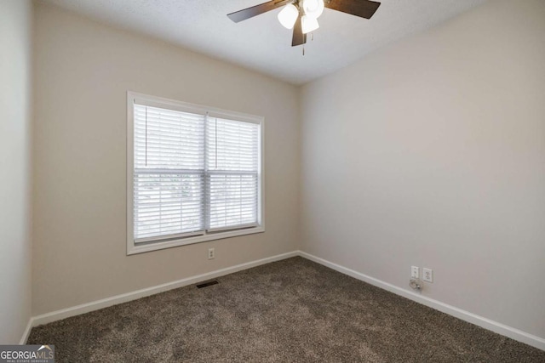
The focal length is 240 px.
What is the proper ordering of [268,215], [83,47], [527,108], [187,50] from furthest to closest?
[268,215] > [187,50] > [83,47] > [527,108]

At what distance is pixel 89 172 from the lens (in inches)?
87.2

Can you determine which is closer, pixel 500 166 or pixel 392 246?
pixel 500 166

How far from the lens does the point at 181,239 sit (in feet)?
8.97

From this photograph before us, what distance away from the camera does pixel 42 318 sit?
2.00m

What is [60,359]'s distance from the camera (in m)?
1.61

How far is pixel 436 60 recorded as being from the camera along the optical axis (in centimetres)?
226

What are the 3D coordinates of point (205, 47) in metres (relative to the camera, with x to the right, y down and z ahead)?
(-0.74, -1.49, 2.67)

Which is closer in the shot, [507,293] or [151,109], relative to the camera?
[507,293]

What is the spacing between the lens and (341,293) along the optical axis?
2.56 m

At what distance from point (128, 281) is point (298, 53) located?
9.97 ft

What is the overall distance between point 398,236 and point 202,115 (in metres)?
2.58

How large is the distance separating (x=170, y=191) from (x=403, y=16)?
9.23 feet

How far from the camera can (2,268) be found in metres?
1.34

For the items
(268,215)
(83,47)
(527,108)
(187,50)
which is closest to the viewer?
(527,108)

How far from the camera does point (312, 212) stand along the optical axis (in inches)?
141

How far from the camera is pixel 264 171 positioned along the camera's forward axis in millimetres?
3408

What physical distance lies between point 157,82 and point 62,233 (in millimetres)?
1675

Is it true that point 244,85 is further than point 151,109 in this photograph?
Yes

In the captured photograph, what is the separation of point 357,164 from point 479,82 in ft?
4.37

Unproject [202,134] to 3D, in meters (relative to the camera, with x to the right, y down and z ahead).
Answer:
(-0.83, -0.56, 2.87)

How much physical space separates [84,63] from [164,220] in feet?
5.38

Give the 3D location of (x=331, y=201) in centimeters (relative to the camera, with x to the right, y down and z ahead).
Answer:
(81, 27, 330)
